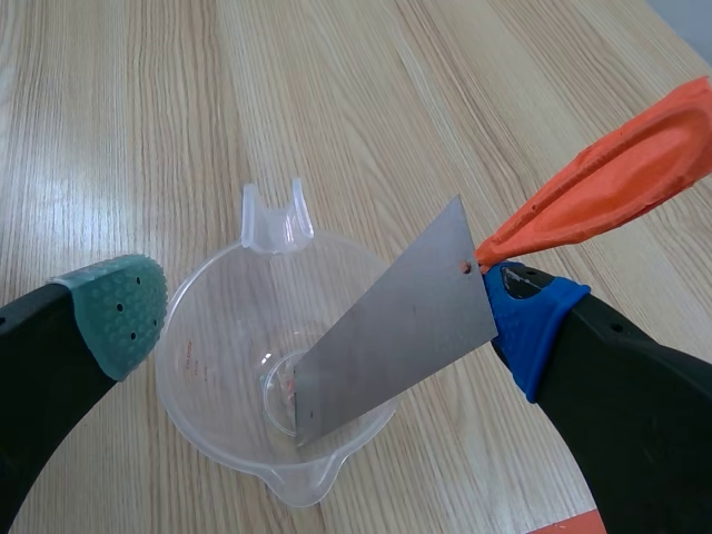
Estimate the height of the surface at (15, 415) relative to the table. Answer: Roughly 6 inches.
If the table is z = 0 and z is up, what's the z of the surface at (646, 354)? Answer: Roughly 7 inches.
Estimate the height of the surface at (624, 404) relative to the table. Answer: Roughly 7 inches.
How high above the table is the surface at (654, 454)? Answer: Roughly 7 inches.
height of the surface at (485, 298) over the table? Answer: Roughly 6 inches.
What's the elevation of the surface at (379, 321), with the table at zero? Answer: Roughly 4 inches.
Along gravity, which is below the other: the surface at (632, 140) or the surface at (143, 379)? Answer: The surface at (143, 379).
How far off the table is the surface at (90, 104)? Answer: Roughly 0 inches.
